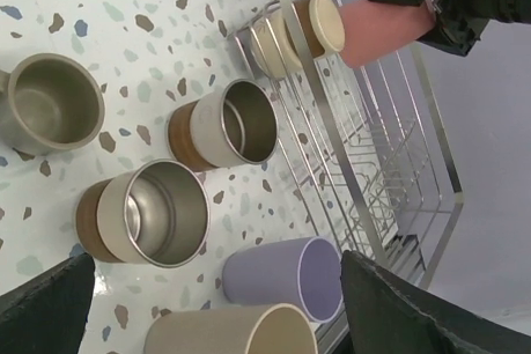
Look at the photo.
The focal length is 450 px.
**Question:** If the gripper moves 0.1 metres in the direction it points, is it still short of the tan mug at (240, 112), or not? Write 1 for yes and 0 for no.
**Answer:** 1

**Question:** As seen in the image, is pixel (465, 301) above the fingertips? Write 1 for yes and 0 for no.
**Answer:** 0

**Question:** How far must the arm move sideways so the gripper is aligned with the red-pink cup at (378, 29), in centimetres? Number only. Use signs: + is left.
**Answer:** -16

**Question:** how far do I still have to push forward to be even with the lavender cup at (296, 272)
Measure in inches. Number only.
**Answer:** 5

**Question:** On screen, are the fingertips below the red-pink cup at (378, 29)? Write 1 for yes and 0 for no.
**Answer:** 1

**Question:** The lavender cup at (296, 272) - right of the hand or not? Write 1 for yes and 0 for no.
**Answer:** 1

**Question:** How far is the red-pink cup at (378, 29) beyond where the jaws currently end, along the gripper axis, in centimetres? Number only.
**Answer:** 37

